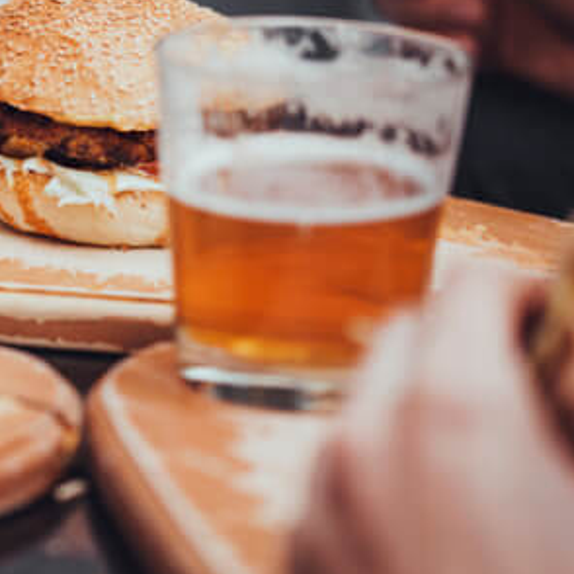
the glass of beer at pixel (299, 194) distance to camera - 590 mm.
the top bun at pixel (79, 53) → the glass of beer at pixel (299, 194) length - 159 mm.
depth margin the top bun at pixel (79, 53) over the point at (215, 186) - 132 mm.
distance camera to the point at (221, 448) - 575 mm.
